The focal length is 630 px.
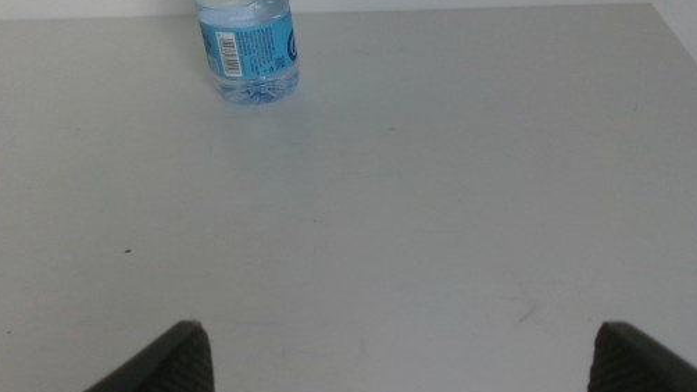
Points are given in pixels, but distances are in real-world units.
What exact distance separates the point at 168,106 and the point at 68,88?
0.315 ft

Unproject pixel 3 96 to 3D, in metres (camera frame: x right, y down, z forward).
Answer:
(-0.273, -0.079, 0.510)

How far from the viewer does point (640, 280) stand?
12.12 inches

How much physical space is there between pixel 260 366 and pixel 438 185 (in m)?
0.158

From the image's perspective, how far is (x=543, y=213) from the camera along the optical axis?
13.88 inches

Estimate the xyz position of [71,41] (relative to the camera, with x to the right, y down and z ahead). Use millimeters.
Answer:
(-255, -143, 591)

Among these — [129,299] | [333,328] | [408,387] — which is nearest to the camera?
[408,387]

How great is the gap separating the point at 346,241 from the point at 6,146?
0.865ft

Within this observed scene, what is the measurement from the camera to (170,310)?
314mm

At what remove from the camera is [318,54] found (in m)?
0.535

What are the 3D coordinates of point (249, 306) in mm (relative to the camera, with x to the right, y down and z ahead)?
(-49, 55, 313)

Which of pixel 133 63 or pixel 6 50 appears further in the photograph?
pixel 6 50

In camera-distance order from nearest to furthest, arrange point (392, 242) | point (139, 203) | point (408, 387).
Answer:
point (408, 387)
point (392, 242)
point (139, 203)

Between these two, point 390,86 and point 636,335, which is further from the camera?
point 390,86

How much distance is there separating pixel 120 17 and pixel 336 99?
286mm

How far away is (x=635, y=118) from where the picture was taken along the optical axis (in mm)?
424

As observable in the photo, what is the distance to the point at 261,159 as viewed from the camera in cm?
41.6

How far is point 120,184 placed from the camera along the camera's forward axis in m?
0.403

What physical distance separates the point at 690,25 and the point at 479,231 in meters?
0.384

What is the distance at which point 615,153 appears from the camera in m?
0.393

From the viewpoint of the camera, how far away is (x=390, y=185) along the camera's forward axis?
383mm

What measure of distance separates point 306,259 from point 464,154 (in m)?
0.133

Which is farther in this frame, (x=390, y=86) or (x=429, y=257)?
(x=390, y=86)
